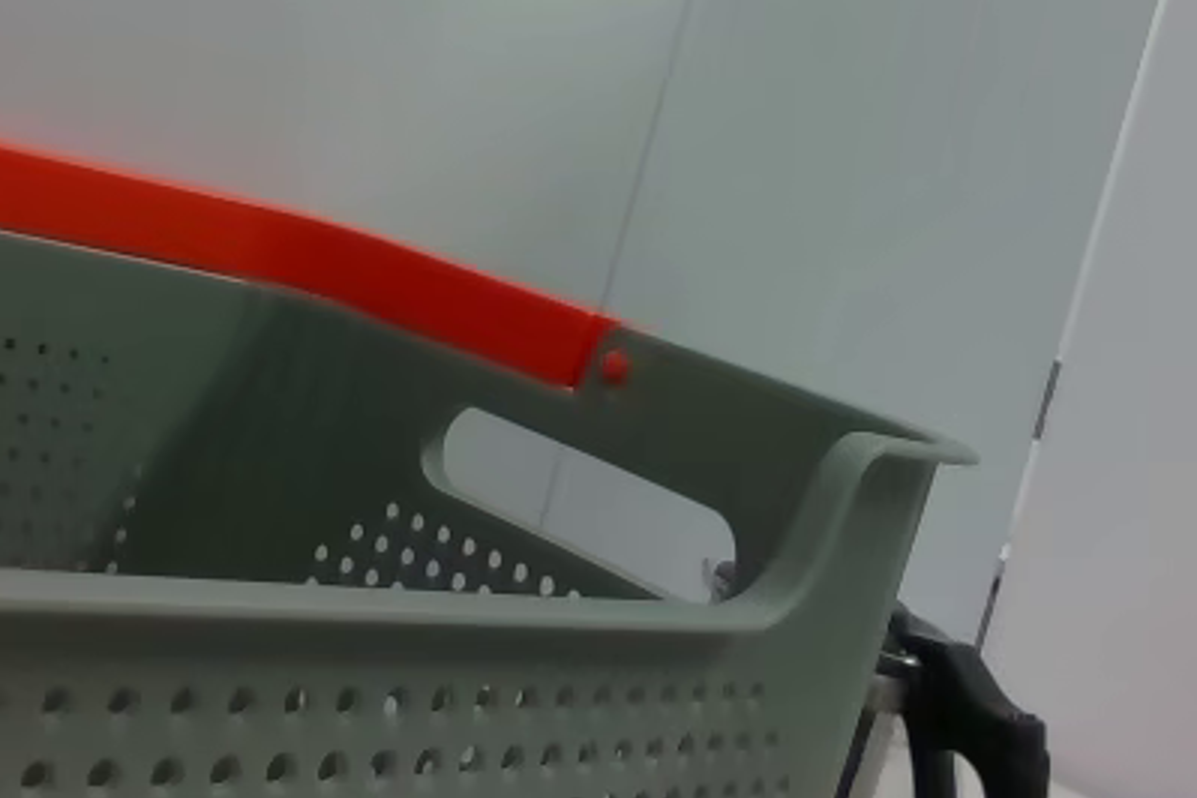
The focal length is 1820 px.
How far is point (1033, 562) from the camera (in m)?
0.959
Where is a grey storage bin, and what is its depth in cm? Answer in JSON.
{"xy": [61, 514], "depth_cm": 52.9}
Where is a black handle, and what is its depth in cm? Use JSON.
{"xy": [961, 712], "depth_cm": 55.5}
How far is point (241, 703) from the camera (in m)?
0.265
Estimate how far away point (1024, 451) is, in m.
0.966
